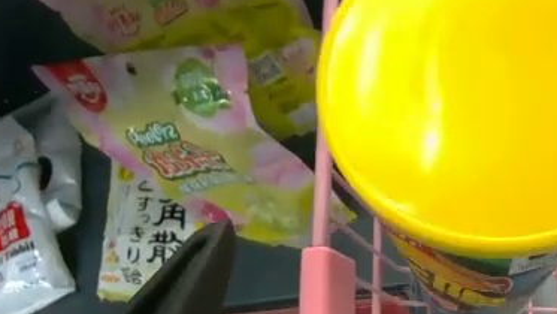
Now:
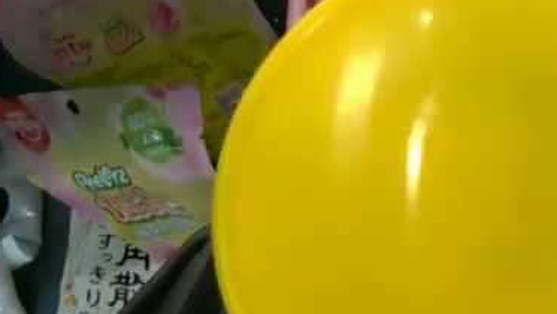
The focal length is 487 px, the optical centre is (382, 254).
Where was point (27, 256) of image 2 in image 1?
[71, 219]
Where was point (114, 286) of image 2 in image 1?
[152, 244]
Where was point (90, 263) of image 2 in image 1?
[130, 224]
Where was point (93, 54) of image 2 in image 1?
[141, 25]
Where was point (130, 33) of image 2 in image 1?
[176, 5]
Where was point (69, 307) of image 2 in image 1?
[111, 264]
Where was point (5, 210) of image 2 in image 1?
[48, 177]
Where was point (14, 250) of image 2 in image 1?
[58, 214]
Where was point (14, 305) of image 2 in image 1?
[59, 265]
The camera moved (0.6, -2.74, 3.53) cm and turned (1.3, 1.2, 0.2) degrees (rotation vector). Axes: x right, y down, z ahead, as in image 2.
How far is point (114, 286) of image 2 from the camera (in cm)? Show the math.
Match in image 1: (152, 244)
Lens distortion: small
Corrected for the turn = (152, 244) rotated by (-1.3, -1.2, -0.2) degrees = (139, 256)
Shift in y = 256 - 286 = -30 px
Pixels from centre = 256 - 254 = 2 px
Depth = (focal length × move down - pixels from centre × move ahead) / shift = (487 × (-2.74) - 2 × 3.53) / (-30) = (-1334.38 - 7.06) / (-30) = -1341.44 / (-30) = 44.7 cm
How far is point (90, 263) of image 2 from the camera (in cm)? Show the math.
Match in image 1: (130, 224)
Lens distortion: small
Corrected for the turn = (130, 224) rotated by (-1.3, -1.2, -0.2) degrees = (117, 236)
Shift in x = 117 - 90 = 27 px
Pixels from centre = 117 - 382 = -265 px
Depth = (focal length × move right - pixels from centre × move ahead) / shift = (487 × 0.6 - (-265) × 3.53) / 27 = (292.2 - (-935.45)) / 27 = 1227.65 / 27 = 45.5 cm
